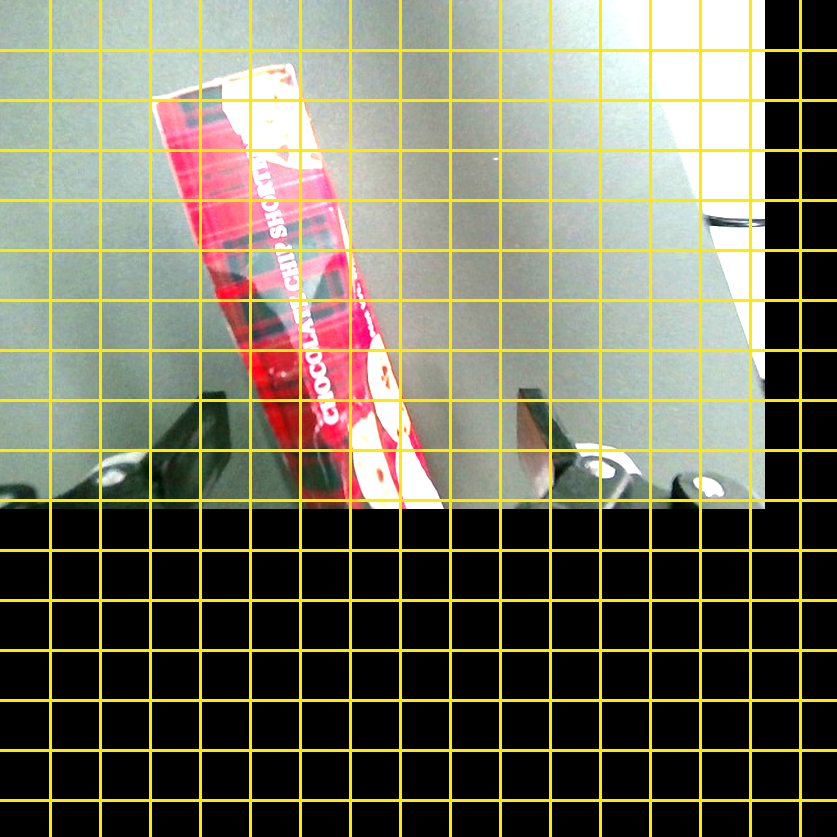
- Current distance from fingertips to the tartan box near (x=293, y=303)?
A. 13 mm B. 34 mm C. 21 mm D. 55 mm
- D
